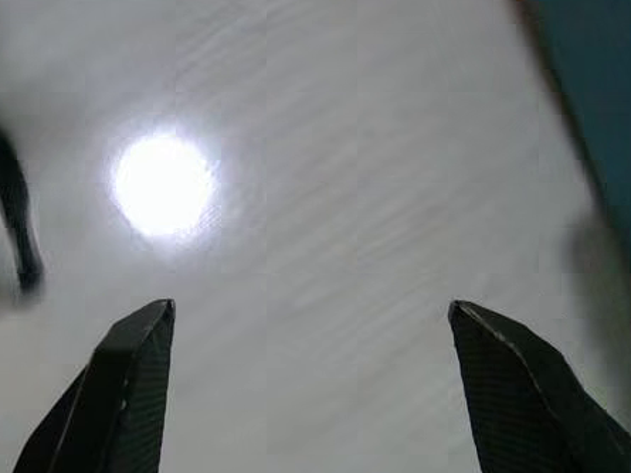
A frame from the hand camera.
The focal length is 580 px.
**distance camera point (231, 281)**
Approx. 642 mm

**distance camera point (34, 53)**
Approx. 521 mm

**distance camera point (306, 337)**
Approx. 702 mm

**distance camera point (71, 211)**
Approx. 561 mm

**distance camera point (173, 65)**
Approx. 572 mm

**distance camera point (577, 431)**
Approx. 76 mm

